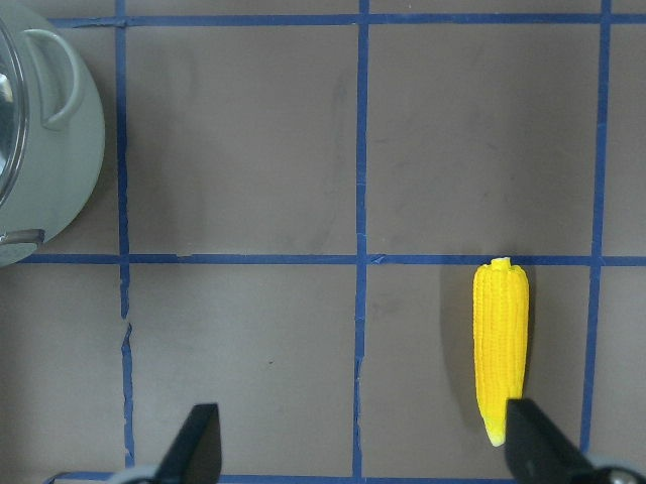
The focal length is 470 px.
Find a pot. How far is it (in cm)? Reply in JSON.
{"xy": [52, 128], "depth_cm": 35.8}
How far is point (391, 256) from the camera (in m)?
0.477
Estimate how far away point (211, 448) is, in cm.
13.5
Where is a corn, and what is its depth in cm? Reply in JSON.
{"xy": [501, 286], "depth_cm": 43.3}
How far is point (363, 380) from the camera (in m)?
0.490
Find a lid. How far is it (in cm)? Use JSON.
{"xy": [12, 80], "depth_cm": 33.9}
